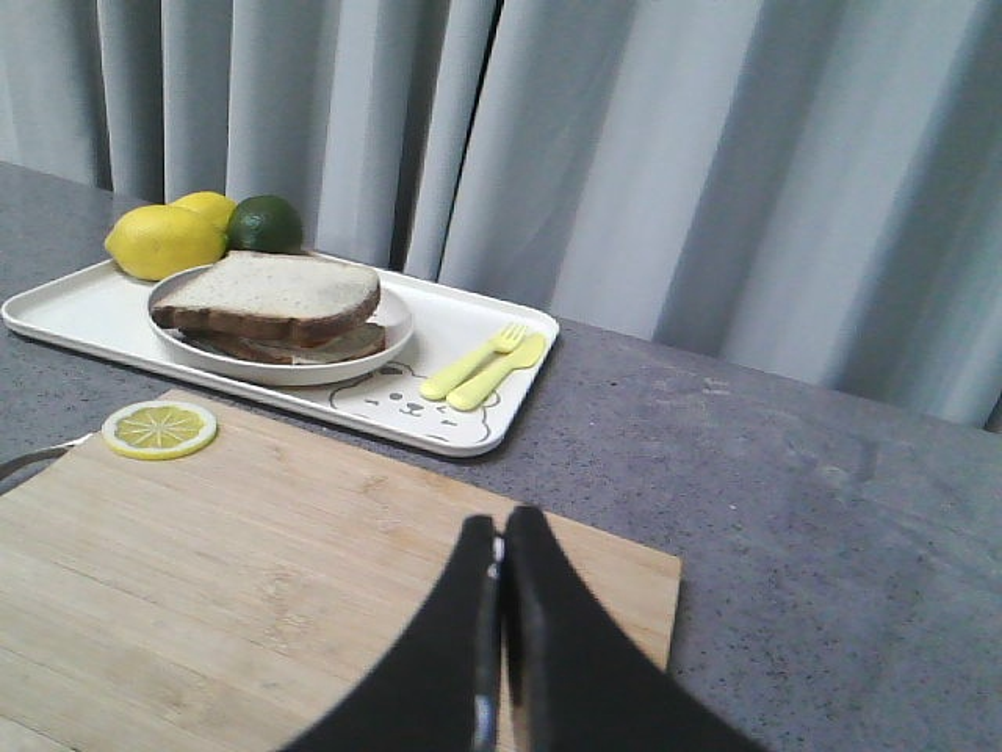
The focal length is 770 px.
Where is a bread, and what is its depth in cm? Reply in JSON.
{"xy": [301, 301], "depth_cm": 54.2}
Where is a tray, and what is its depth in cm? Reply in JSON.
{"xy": [88, 312], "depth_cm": 58.3}
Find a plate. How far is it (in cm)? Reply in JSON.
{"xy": [392, 314], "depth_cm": 65.3}
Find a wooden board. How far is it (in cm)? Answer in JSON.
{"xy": [196, 602], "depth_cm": 33.5}
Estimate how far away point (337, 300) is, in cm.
54.5
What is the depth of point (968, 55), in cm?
59.1
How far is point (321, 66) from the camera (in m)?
0.782
